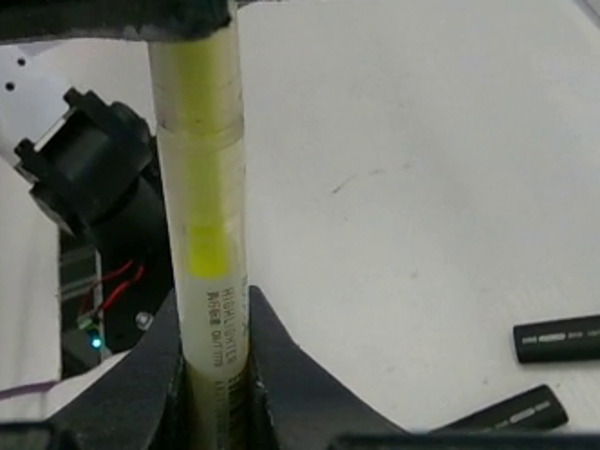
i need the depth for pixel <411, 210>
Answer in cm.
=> 52.2
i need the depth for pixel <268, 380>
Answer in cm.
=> 9.4
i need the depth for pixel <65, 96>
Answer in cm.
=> 45.1
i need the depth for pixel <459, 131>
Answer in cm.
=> 54.7
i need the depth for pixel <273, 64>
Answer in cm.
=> 65.1
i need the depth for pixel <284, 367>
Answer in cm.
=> 9.8
